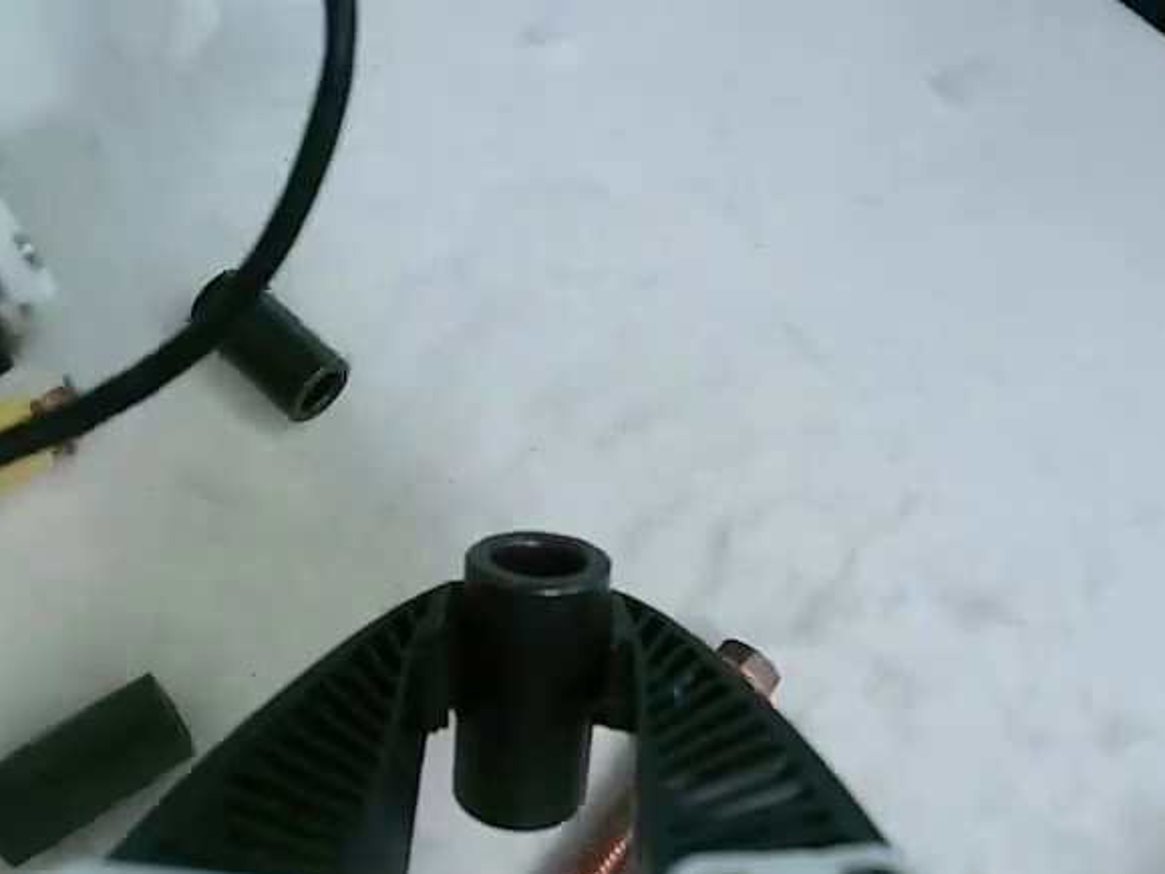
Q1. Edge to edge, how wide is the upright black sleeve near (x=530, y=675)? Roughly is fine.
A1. 2 centimetres

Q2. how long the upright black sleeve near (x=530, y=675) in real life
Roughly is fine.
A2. 4 centimetres

